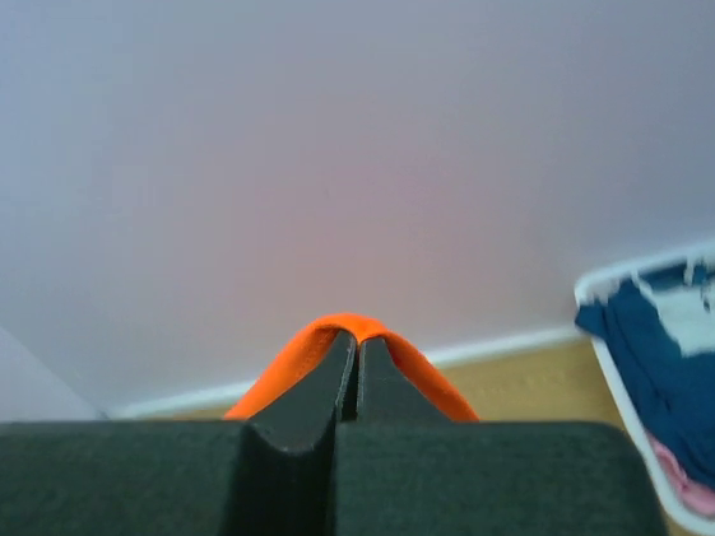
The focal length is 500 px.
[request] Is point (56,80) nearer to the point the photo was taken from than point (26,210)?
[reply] Yes
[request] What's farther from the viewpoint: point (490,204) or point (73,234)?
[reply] point (73,234)
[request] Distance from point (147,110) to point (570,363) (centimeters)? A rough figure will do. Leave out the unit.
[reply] 64
